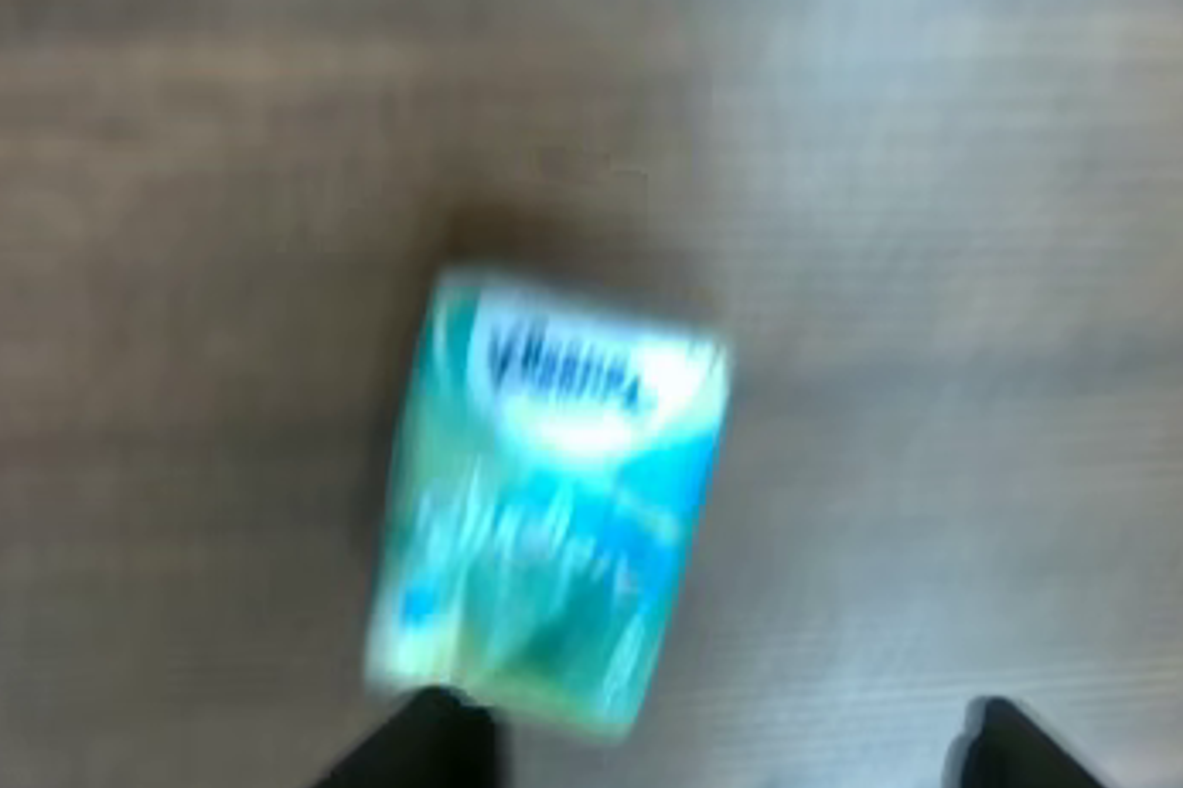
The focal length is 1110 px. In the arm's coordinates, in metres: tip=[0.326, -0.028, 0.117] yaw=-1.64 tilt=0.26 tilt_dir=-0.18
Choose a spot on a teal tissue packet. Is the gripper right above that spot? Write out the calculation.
Teal tissue packet: pixel (564, 411)
Where the gripper would land: (693, 446)
Gap right in the picture: about -0.023 m
Gap up in the picture: about 0.006 m
Picture right, in the arm's axes = (cos(yaw), sin(yaw)) = (cos(-1.64), sin(-1.64)) = (-0.069, -0.998)
Picture up, in the arm's axes = (-sin(yaw), cos(yaw)) = (0.998, -0.069)
Move = gap right * picture right + gap up * picture up = -0.023 * (-0.069, -0.998) + 0.006 * (0.998, -0.069) = (0.008, 0.023) m
Goal = tip + move = (0.326, -0.028) + (0.008, 0.023) = (0.334, -0.005) m
Length of the move = sqrt(0.008^2 + 0.023^2) = 0.024 m
Lined up (within 0.02 m)? 0.024 >= 0.02, so no
